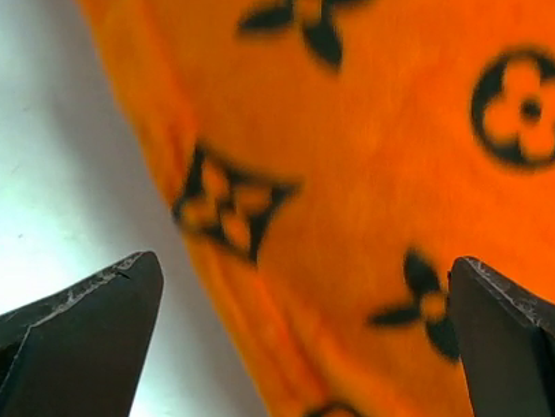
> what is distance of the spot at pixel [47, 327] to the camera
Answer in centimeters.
~9.7cm
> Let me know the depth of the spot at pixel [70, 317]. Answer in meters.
~0.105m
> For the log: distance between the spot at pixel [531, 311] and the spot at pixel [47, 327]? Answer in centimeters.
~8.7cm
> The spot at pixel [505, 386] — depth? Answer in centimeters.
~10.2cm
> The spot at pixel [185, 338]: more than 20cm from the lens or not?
yes
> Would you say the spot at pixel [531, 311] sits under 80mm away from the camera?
no
